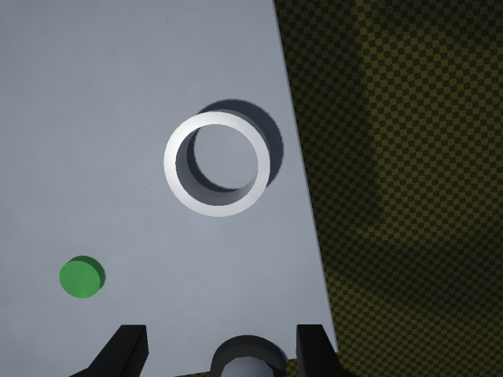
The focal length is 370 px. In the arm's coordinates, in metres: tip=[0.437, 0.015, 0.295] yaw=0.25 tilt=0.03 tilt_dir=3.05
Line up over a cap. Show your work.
Cap: pixel (82, 276)
Going straight down, the gripper lands at: (257, 153)
Gap right in the picture ≈ -0.196 m
Gap up in the picture ≈ -0.135 m
Picture right, in the arm's axes = (cos(yaw), sin(yaw)) = (cos(0.25), sin(0.25)) = (0.969, 0.247)
Picture up, in the arm's axes = (-sin(yaw), cos(yaw)) = (-0.247, 0.969)
Move = gap right * picture right + gap up * picture up = -0.196 * (0.969, 0.247) + (-0.135) * (-0.247, 0.969) = (-0.157, -0.179) m
Target = tip + move = (0.437, 0.015) + (-0.157, -0.179) = (0.280, -0.164) m
Length of the move = sqrt((-0.157)^2 + (-0.179)^2) = 0.238 m
Lined up already (within 0.02 m)? 0.238 >= 0.02, so no
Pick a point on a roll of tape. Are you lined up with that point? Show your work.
Roll of tape: pixel (196, 190)
Going straight down, the gripper lands at: (257, 153)
Gap right in the picture ≈ -0.061 m
Gap up in the picture ≈ -0.032 m
Picture right, in the arm's axes = (cos(yaw), sin(yaw)) = (cos(0.25), sin(0.25)) = (0.969, 0.247)
Picture up, in the arm's axes = (-sin(yaw), cos(yaw)) = (-0.247, 0.969)
Move = gap right * picture right + gap up * picture up = -0.061 * (0.969, 0.247) + (-0.032) * (-0.247, 0.969) = (-0.051, -0.046) m
Target = tip + move = (0.437, 0.015) + (-0.051, -0.046) = (0.386, -0.031) m
Length of the move = sqrt((-0.051)^2 + (-0.046)^2) = 0.069 m
Lined up (within 0.02 m)? 0.069 >= 0.02, so no
